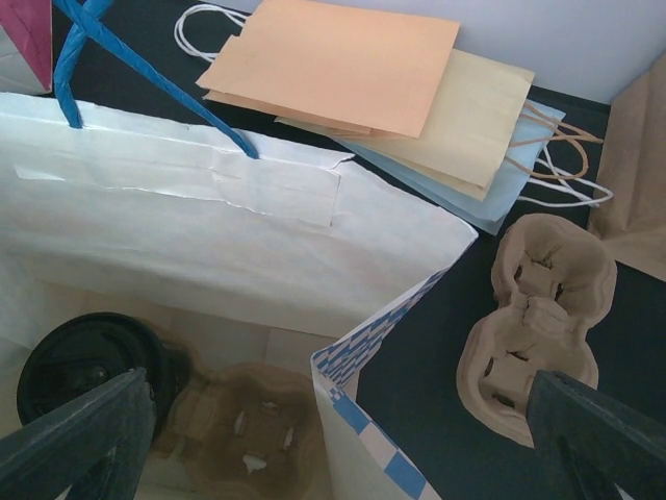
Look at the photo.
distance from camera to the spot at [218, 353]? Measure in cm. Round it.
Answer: Roughly 39 cm.
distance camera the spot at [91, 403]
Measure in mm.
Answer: The camera is 76 mm from the spot at [91, 403].
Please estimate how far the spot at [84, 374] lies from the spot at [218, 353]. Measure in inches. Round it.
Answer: Roughly 5 in.
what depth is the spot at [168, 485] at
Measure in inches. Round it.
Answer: 13 in or so.
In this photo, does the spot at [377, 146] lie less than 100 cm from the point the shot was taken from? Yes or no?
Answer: yes
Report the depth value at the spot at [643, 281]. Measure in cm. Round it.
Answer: Looks like 46 cm.
